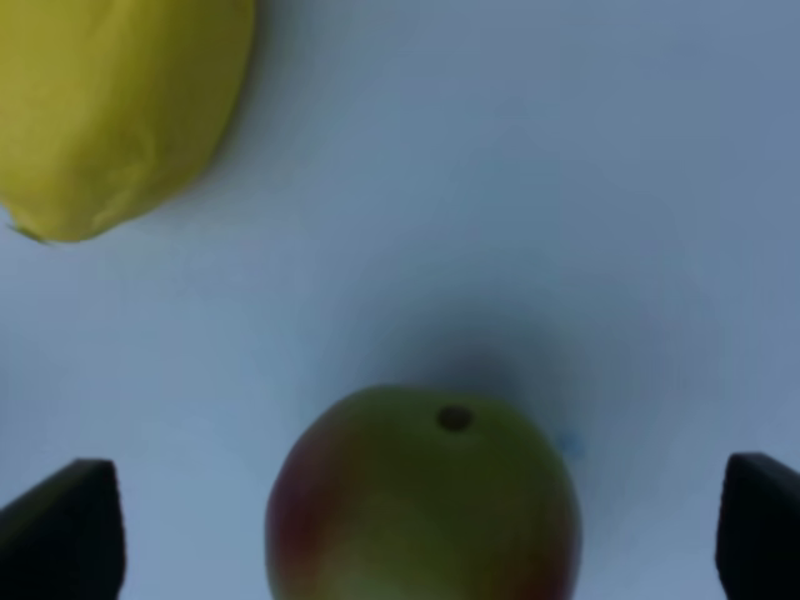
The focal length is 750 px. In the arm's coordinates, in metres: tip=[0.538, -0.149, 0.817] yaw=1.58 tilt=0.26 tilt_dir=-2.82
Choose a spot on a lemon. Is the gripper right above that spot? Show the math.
Lemon: at (120, 88)
Where the gripper would land: (436, 418)
Error right in the image ≈ -0.063 m
Error up in the image ≈ 0.069 m
Image right, in the arm's axes = (cos(yaw), sin(yaw)) = (cos(1.58), sin(1.58)) = (-0.009, 1.000)
Image up, in the arm's axes = (-sin(yaw), cos(yaw)) = (-1.000, -0.009)
Move = error right × image right + error up × image up = -0.063 × (-0.009, 1.000) + 0.069 × (-1.000, -0.009) = (-0.068, -0.064) m
Goal = tip + move = (0.538, -0.149) + (-0.068, -0.064) = (0.470, -0.213) m
Distance to move = √((-0.068)² + (-0.064)²) = 0.093 m
Lined up (within 0.02 m)? 0.093 ≥ 0.02, so no
